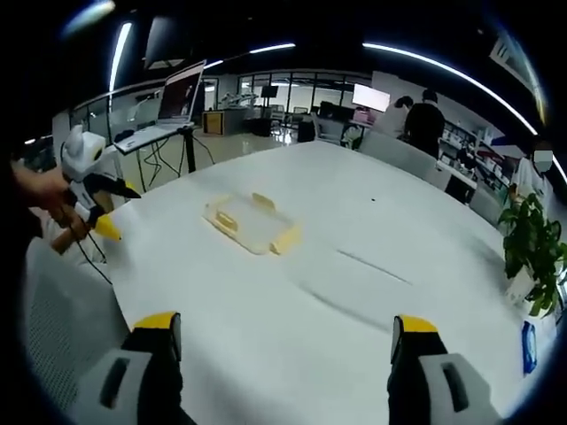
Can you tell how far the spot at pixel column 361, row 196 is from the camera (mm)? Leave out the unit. 505
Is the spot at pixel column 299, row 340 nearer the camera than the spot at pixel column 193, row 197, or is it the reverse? spot at pixel column 299, row 340
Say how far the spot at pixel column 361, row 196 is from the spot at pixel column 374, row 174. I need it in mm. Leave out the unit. 270
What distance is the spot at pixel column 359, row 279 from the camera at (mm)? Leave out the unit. 271
